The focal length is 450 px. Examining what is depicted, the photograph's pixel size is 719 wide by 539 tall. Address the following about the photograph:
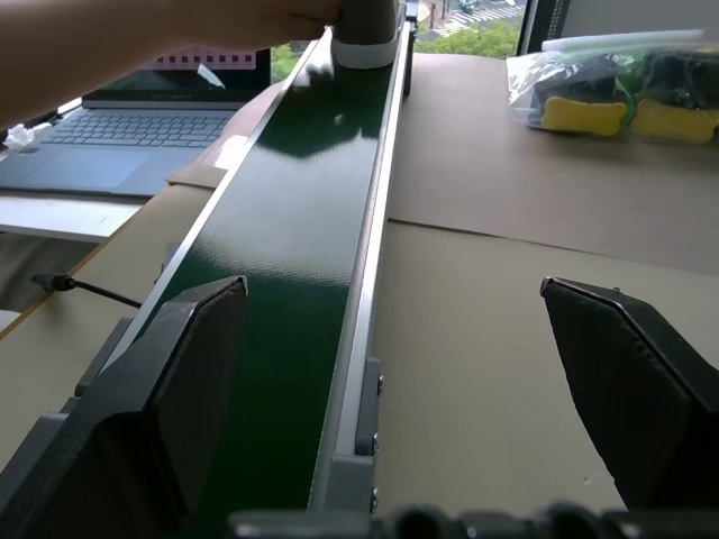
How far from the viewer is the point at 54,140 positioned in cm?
49.5

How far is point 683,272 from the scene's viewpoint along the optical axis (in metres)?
0.273

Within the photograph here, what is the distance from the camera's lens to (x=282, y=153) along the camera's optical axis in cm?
25.6

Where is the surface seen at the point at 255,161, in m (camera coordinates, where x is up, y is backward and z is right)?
(0.064, -0.254, -0.060)

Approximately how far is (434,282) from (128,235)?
21.5 centimetres

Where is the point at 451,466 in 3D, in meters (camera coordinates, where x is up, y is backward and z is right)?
(-0.080, -0.180, 0.038)

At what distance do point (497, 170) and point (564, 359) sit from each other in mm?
307

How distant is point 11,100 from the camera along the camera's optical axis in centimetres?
27.4

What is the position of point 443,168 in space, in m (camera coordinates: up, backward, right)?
(0.088, -0.377, 0.072)

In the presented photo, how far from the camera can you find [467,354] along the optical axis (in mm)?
227

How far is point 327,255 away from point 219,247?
0.051m

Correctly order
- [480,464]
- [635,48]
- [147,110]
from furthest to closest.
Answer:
[147,110], [635,48], [480,464]

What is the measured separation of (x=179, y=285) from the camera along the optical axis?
0.609 ft

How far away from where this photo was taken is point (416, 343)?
231 millimetres

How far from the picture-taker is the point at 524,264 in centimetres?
28.3

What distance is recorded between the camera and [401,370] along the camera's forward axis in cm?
21.6

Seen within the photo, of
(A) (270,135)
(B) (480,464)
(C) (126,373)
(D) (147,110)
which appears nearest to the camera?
(C) (126,373)

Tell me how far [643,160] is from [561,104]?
0.086 m

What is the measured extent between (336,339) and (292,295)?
0.028 metres

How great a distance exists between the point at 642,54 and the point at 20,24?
0.466 meters

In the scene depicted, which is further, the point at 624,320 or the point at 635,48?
the point at 635,48

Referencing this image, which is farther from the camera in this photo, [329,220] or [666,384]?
[329,220]

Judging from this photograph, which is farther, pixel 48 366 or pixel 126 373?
pixel 48 366
